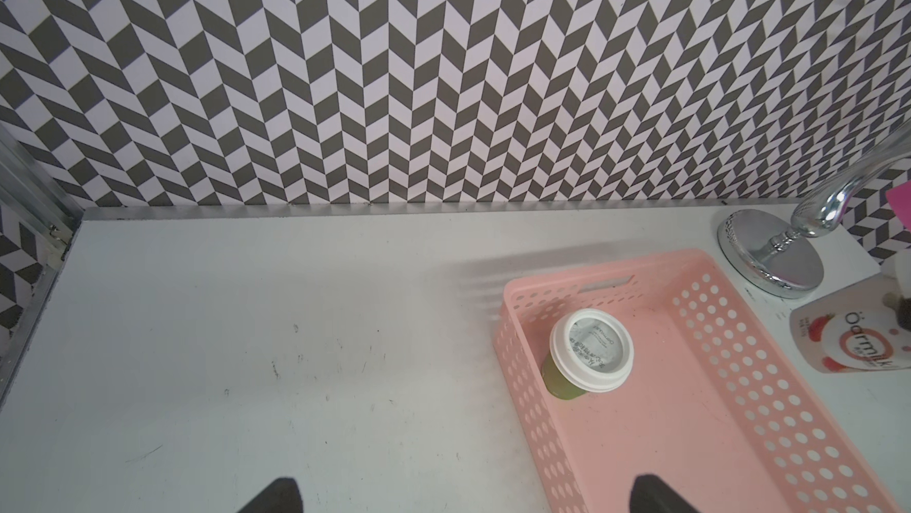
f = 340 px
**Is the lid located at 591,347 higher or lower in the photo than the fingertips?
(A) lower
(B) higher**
B

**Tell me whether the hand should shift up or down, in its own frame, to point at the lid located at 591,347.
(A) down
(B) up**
A

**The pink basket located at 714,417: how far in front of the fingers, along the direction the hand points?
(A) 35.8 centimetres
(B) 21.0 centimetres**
B

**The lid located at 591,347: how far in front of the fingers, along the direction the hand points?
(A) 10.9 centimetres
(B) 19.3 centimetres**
B

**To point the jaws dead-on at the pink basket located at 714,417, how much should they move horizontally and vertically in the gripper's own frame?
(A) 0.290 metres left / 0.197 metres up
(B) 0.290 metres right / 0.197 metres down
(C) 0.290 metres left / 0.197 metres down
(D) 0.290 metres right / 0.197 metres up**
B

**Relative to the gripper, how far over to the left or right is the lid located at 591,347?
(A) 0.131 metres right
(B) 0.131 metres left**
A

